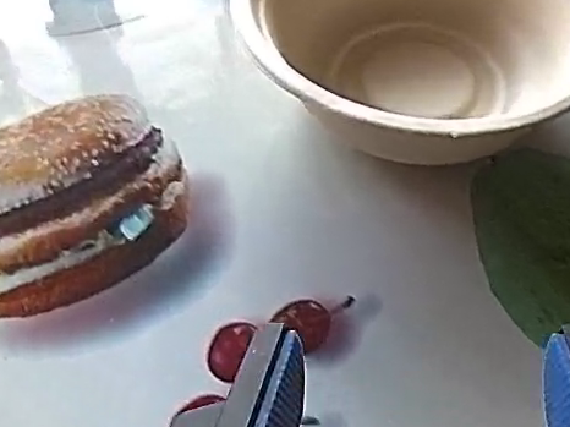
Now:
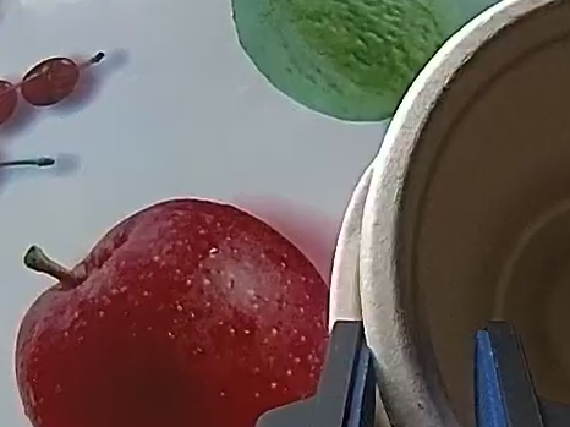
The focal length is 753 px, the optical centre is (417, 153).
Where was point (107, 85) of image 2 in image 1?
[362, 335]
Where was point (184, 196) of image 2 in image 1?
out of view
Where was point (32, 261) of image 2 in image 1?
out of view
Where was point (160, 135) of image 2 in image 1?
[424, 393]
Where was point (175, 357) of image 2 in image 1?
out of view
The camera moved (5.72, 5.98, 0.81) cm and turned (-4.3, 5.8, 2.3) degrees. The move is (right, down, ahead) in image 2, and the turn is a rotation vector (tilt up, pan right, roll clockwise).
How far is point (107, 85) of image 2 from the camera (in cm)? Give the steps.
Same point in image 1: (362, 335)
Lens distortion: too large to triangulate
Depth ≈ 21.5 cm
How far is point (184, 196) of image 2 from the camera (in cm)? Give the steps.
Same point in image 1: out of view, so can't triangulate
Depth ≈ 19.9 cm
